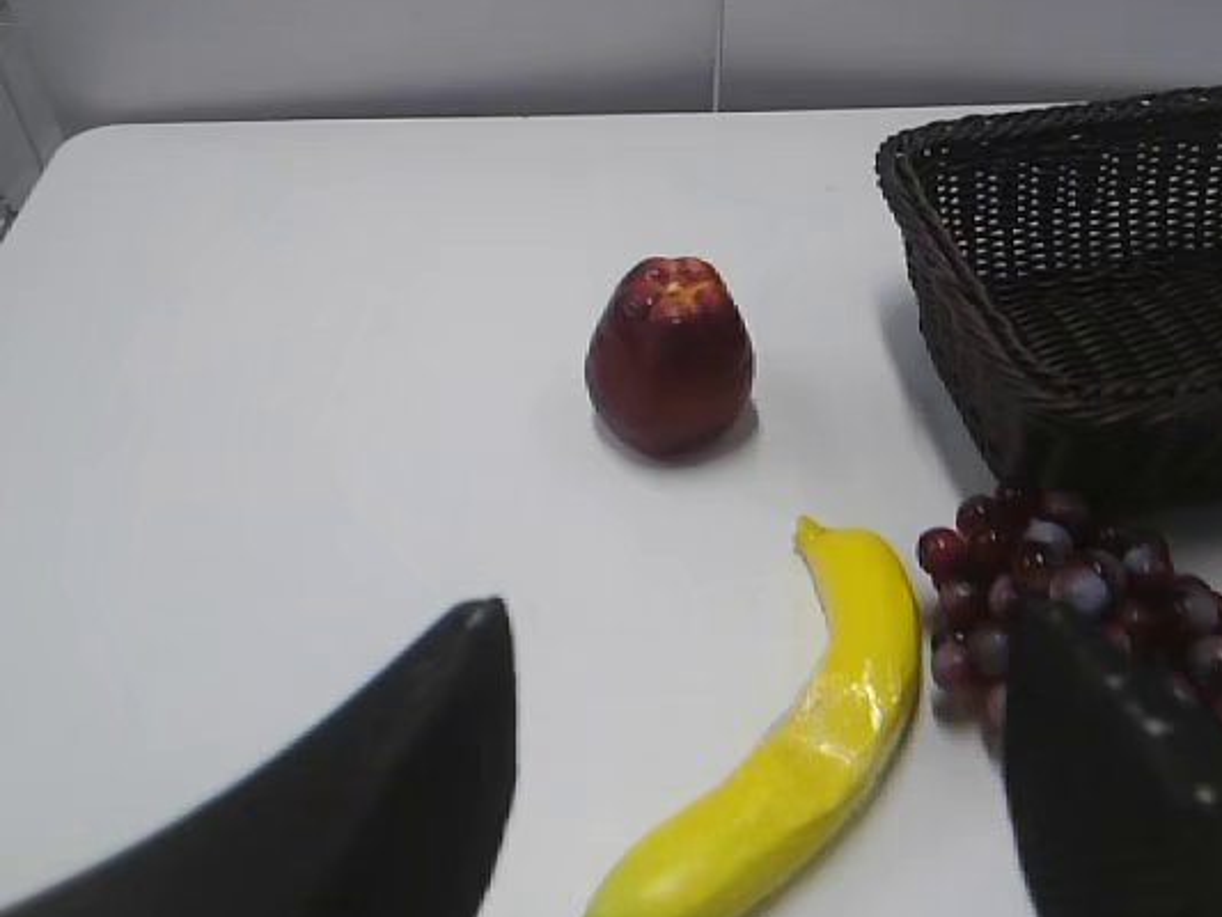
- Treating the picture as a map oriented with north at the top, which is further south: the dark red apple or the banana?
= the banana
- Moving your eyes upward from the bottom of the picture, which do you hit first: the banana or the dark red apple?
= the banana
